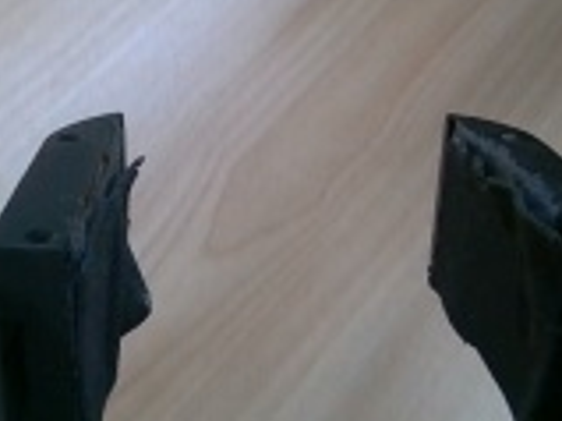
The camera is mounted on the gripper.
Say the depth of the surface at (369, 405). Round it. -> 8 in
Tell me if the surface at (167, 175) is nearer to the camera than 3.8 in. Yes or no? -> no
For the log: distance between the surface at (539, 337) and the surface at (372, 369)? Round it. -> 5 in
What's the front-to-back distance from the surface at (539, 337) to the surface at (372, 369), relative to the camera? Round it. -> 4 in
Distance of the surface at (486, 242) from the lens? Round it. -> 4 in
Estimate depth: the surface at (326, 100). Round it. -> 8 in
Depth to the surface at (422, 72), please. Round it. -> 9 in
